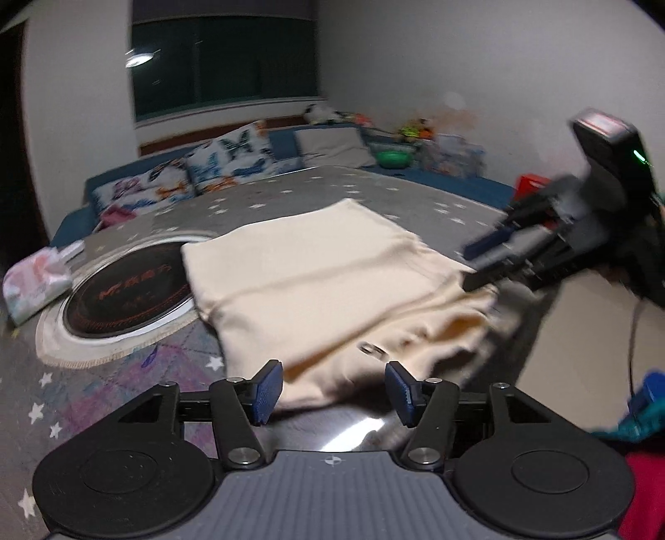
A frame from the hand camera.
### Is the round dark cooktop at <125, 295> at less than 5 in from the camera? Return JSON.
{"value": false}

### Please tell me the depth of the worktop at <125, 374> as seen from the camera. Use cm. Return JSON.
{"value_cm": 20.8}

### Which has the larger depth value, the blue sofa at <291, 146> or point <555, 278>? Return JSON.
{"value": "blue sofa at <291, 146>"}

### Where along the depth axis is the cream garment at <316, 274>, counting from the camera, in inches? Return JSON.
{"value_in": 11.6}

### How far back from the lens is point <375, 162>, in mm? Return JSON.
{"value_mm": 2283}

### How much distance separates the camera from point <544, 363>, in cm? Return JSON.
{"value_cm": 104.4}

